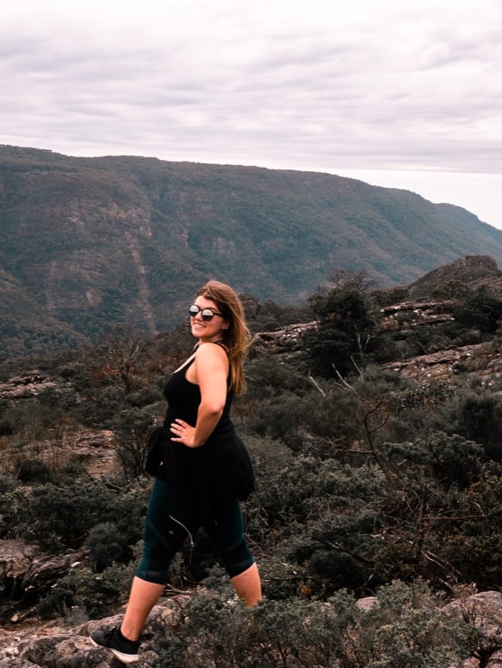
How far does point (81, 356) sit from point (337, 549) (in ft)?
90.6

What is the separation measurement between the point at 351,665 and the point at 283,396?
11790 mm

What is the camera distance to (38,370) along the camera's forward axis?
105 feet

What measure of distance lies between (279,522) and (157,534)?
356cm

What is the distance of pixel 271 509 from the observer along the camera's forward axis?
23.8 ft

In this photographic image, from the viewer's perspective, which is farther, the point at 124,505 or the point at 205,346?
the point at 124,505

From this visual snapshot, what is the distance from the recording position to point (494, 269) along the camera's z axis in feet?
179

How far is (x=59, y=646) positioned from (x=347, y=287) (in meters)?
21.1

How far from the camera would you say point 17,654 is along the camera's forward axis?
12.6ft

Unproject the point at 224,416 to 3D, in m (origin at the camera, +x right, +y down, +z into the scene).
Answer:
(-0.16, 0.43, 3.65)

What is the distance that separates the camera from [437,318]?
87.4 feet

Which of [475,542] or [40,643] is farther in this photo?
[475,542]

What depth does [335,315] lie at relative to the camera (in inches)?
922

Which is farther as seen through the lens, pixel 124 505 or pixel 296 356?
pixel 296 356

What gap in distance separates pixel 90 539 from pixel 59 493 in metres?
1.18

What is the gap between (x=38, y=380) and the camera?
28.2 metres

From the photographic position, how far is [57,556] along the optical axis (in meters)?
7.40

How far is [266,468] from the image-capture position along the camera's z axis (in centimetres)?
797

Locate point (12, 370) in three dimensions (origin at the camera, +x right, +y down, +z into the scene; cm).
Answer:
(-1266, 194, 3468)

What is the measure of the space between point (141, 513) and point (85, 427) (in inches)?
406

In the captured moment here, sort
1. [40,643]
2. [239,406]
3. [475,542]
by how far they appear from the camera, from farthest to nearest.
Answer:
[239,406]
[475,542]
[40,643]

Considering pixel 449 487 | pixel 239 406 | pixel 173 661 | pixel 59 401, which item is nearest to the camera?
pixel 173 661

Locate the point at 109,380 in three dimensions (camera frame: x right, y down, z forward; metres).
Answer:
(-4.85, 1.54, 22.60)
